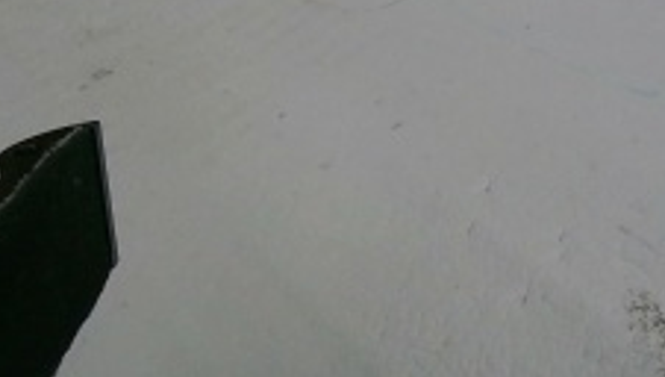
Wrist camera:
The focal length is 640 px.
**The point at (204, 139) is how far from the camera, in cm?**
23 cm

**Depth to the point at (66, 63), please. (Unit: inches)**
11 in

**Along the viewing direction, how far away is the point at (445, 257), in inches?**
8 in

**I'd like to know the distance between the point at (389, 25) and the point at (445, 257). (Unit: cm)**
12 cm

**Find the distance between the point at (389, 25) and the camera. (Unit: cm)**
28 cm

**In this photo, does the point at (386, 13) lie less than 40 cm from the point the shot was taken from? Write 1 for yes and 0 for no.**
1

